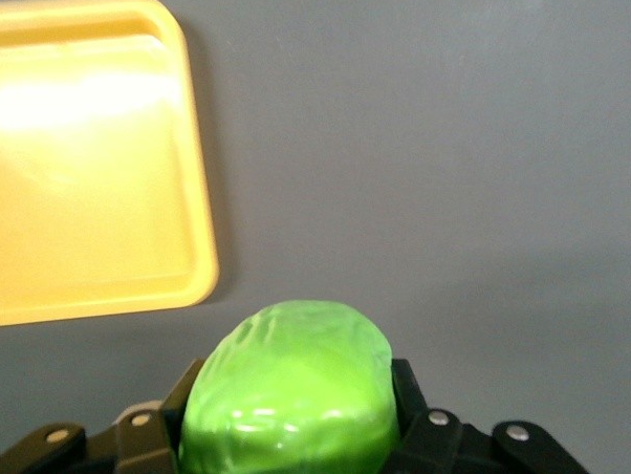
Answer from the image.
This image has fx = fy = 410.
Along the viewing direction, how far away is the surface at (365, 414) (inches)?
about 4.7 inches
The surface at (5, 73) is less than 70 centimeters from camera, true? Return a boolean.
true
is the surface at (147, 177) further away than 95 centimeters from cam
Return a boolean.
false
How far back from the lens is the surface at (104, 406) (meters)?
about 0.421 meters
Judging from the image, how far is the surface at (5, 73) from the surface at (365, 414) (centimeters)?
about 42.9 centimeters
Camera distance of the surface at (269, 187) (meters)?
about 0.388 meters
